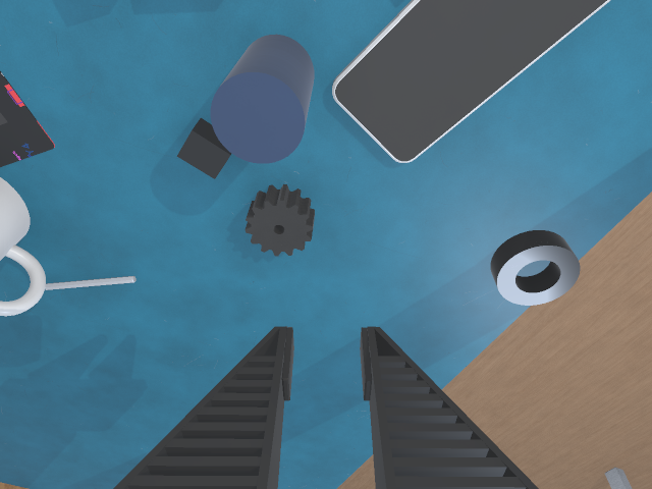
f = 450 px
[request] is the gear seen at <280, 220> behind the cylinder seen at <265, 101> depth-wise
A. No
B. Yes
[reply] B
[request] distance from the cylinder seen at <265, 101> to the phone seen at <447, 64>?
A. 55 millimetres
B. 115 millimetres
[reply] B
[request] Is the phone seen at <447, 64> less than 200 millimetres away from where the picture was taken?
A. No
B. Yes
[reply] A
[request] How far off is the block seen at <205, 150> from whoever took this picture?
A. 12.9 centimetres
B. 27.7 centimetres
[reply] B
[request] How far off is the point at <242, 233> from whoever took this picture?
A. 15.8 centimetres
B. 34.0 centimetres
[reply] B
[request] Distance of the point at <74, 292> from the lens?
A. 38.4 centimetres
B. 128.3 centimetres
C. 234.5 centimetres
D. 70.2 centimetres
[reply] A
